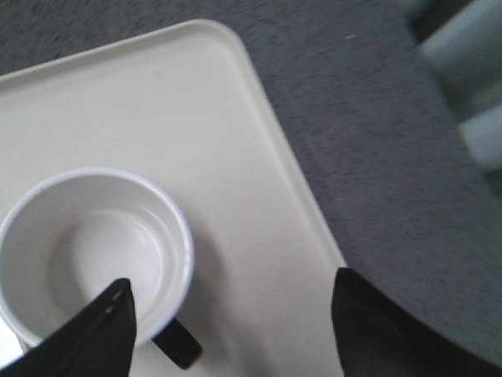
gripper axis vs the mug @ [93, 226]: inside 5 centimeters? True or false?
False
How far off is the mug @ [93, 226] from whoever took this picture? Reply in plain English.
In this image, the depth of the mug @ [93, 226] is roughly 29.0 centimeters.
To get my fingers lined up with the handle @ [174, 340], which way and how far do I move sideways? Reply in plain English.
The left/right displacement of the handle @ [174, 340] relative to the tool tip is 3.6 centimeters to the left.
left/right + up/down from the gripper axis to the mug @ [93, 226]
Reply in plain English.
The alignment correction needed for the mug @ [93, 226] in the gripper's own frame is 10.0 centimeters to the left and 5.4 centimeters down.
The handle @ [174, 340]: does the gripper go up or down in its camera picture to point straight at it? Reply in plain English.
In the camera picture, the vertical way to aim at the handle @ [174, 340] is down.
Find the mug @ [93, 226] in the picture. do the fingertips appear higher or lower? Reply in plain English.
The fingertips are lower in the picture.
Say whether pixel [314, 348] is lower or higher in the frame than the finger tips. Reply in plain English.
Pixel [314, 348] is lower in the frame.
